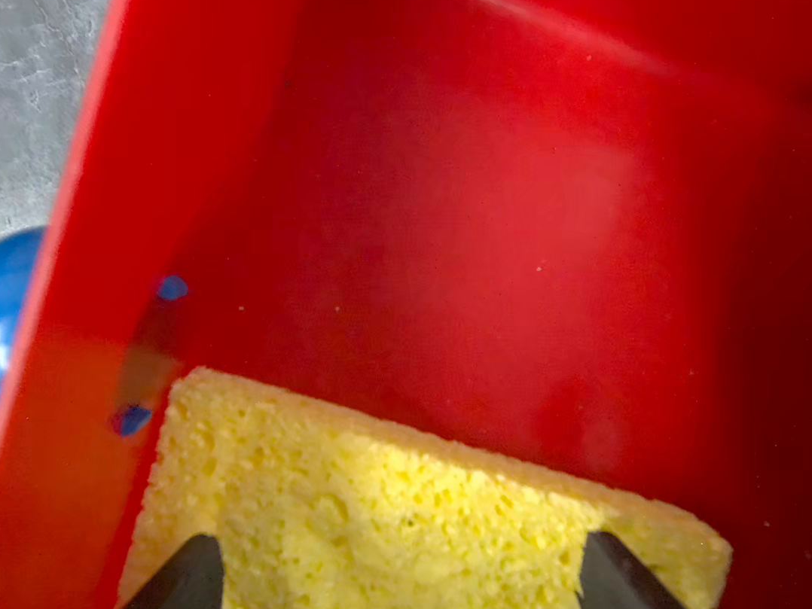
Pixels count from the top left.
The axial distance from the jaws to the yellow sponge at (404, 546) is 0.7 cm.
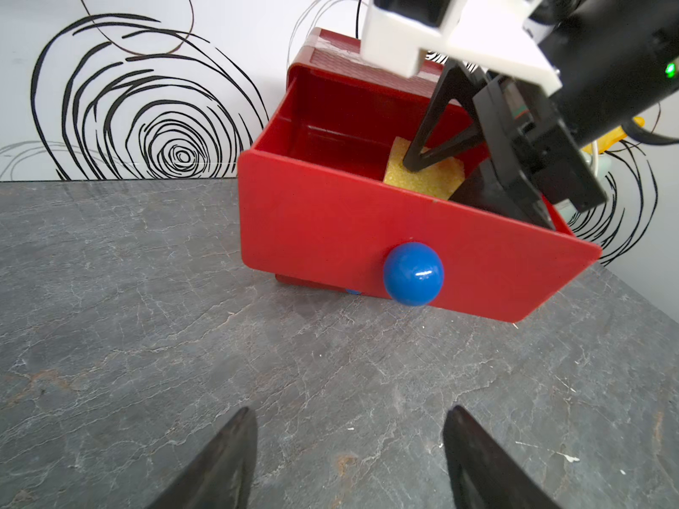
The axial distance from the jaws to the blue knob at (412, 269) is 6.0 cm.
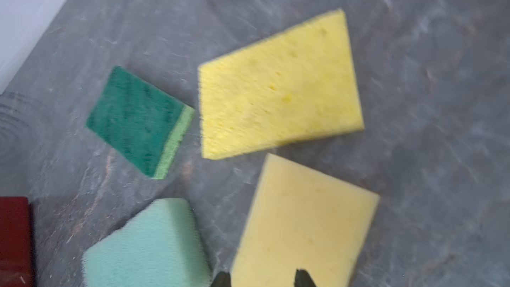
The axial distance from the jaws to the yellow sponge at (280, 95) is 10.6 cm.
